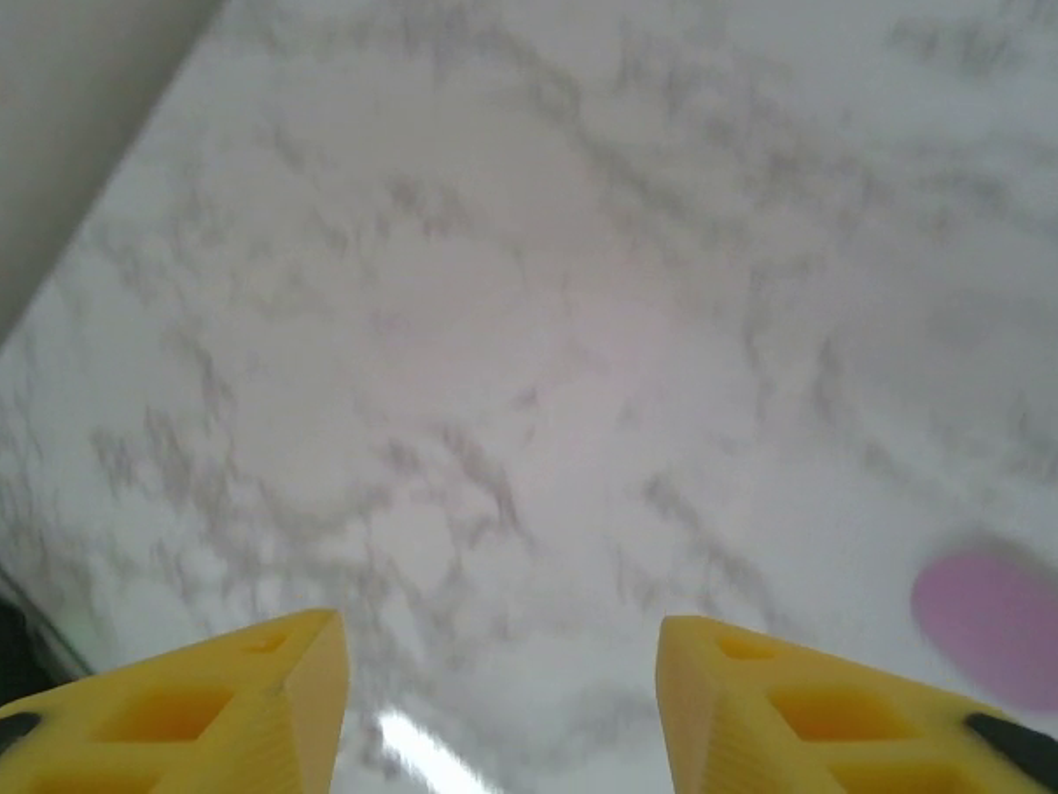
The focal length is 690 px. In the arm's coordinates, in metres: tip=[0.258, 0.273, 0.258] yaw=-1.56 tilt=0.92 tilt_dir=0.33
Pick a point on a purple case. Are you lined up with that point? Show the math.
Purple case: at (985, 628)
Where the gripper would land if lowered straight down: (712, 663)
Offset right in the image ≈ 0.104 m
Offset up in the image ≈ 0.012 m
Image right, in the arm's axes = (cos(yaw), sin(yaw)) = (cos(-1.56), sin(-1.56)) = (0.011, -1.000)
Image up, in the arm's axes = (-sin(yaw), cos(yaw)) = (1.000, 0.011)
Move = offset right × image right + offset up × image up = 0.104 × (0.011, -1.000) + 0.012 × (1.000, 0.011) = (0.013, -0.104) m
Target = tip + move = (0.258, 0.273) + (0.013, -0.104) = (0.271, 0.169) m
Length of the move = √(0.013² + (-0.104)²) = 0.105 m
Lined up (within 0.02 m)? 0.105 ≥ 0.02, so no
